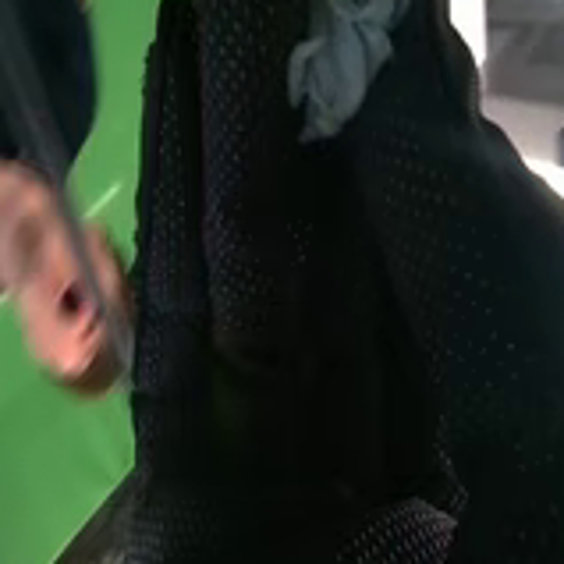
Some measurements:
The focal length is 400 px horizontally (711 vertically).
Query: Does the spot at (118, 86) sit beyond the 1.7m mark from the camera? Return JSON.
Result: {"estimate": false}
Query: I want to know how far the spot at (140, 58) is from the camera. In meters, please. Return JSON.
Result: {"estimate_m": 1.12}
Query: How far is the spot at (118, 5) from me, looking through this camera? In meters, please. Return JSON.
Result: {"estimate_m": 1.06}
Query: The spot at (19, 498) is how far from the camera? In meters, please. Return JSON.
Result: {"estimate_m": 1.34}
